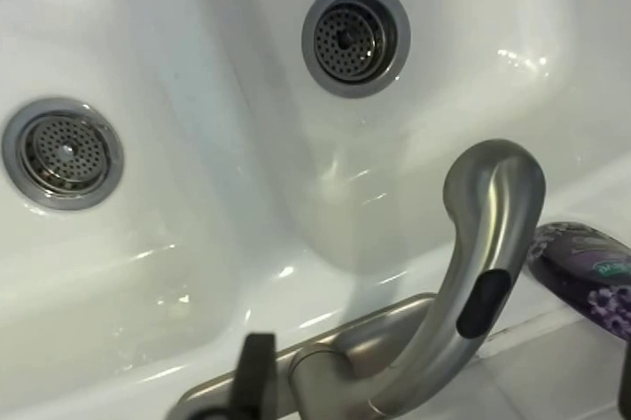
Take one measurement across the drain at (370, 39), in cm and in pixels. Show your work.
True size: about 11.2 cm
Edges: (303, 39), (409, 39)
Size in pixels = 409 - 303 = 106 px
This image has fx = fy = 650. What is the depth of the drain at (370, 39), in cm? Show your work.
Distance from the camera = focal length * true size / size in pixels = 650 * 11.2 / 106 = 68.7 cm
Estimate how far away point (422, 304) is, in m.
0.573
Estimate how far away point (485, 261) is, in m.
0.329
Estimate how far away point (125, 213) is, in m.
0.690
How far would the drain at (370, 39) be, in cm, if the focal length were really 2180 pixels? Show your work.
Distance from the camera = focal length * true size / size in pixels = 2180 * 11.2 / 106 = 230.3 cm
